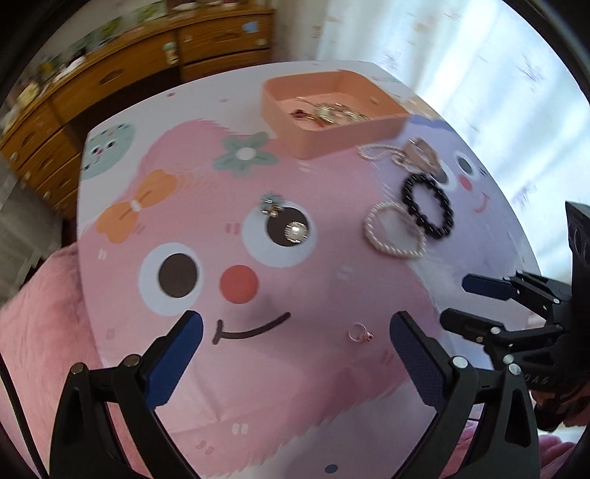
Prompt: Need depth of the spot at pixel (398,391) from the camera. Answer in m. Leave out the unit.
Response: 0.169

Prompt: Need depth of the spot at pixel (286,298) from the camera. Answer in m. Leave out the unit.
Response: 0.191

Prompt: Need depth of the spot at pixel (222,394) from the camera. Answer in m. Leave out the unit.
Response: 0.155

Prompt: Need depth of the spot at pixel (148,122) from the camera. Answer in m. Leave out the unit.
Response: 0.251

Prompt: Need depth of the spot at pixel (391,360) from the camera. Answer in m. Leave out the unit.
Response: 0.180

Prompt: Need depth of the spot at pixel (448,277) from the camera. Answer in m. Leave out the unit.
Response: 0.217

